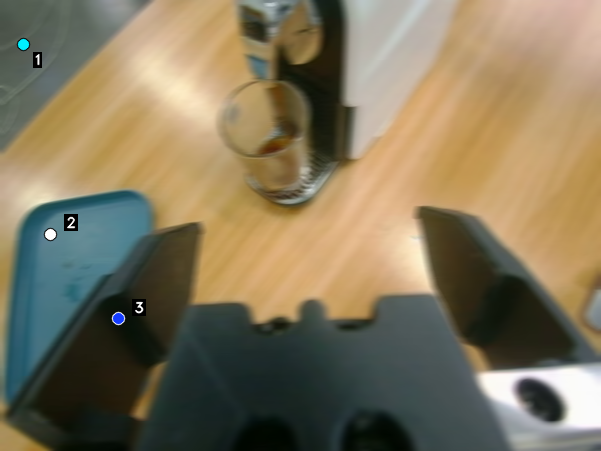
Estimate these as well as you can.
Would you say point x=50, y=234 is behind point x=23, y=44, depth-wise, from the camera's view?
no
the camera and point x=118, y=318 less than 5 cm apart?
no
